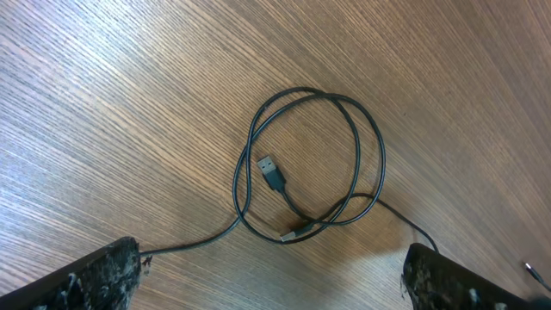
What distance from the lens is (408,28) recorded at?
0.252 m

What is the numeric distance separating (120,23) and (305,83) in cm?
14.1

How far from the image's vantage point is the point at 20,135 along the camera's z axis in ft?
0.609

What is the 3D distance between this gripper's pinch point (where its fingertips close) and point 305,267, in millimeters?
201

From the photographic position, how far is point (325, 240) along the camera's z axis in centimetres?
27.8

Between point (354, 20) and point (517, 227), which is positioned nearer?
point (354, 20)

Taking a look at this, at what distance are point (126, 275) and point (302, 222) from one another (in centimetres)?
19.4

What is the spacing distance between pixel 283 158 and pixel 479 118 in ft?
0.746

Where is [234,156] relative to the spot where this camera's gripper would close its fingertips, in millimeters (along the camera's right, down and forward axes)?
(-33, -33, 137)

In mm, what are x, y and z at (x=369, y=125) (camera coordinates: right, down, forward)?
(88, -29, 263)

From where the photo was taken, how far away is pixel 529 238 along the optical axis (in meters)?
0.378

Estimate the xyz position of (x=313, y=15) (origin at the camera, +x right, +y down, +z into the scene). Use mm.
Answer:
(30, -113, 224)

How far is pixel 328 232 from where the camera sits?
277 millimetres

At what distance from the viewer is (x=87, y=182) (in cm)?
20.4

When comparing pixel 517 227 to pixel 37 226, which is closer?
pixel 37 226

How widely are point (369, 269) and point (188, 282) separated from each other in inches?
7.46

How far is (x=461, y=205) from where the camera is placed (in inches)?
12.75

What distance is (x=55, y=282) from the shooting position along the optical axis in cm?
6.2

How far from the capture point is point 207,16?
7.97 inches

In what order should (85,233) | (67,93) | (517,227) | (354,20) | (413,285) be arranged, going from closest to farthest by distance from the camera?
(413,285) < (67,93) < (85,233) < (354,20) < (517,227)

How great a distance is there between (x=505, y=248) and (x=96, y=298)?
1.528 feet

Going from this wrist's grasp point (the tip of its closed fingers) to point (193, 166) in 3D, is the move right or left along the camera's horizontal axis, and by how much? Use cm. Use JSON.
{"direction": "left", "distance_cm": 6.5}

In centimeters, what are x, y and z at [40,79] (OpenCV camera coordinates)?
(-15.5, -5.0, 18.2)

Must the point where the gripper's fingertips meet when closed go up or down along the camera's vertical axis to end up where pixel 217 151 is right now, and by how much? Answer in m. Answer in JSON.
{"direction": "up", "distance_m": 0.037}

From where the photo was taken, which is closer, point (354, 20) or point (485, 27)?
point (354, 20)

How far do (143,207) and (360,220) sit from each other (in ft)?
0.668

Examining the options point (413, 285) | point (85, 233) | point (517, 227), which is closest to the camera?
point (413, 285)
